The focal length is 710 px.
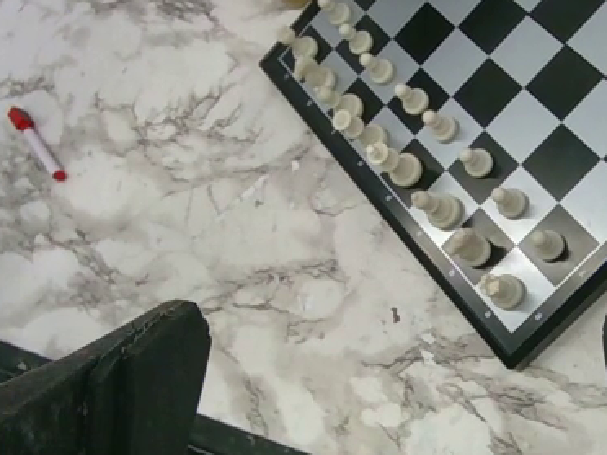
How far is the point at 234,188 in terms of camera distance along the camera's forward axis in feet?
1.70

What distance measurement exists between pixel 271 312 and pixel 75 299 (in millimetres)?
198

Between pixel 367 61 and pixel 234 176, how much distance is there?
0.14 metres

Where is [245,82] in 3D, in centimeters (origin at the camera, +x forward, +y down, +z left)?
(53.7, -10.7, 4.0)

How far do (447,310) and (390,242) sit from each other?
0.06 meters

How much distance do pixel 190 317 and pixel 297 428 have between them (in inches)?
12.42

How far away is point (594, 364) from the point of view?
341mm

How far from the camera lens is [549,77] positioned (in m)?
0.37

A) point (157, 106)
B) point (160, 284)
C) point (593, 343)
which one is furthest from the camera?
point (157, 106)

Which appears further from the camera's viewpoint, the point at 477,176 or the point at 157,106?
the point at 157,106

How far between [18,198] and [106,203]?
11.9 cm

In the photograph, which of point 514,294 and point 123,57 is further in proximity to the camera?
point 123,57

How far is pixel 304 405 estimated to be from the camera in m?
0.44

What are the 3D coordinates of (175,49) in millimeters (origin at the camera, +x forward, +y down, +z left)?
(593, -143, 100)

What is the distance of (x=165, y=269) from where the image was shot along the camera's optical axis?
541 mm

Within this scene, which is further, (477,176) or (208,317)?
(208,317)

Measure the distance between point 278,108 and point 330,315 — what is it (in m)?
0.16

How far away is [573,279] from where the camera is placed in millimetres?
340

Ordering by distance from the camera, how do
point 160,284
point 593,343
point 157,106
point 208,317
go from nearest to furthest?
point 593,343
point 208,317
point 160,284
point 157,106

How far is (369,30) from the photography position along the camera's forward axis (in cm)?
45.5

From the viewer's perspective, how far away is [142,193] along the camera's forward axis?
577mm

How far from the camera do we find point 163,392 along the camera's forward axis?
132 mm

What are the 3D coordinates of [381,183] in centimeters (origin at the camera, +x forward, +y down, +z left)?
(42.5, -2.6, -4.8)
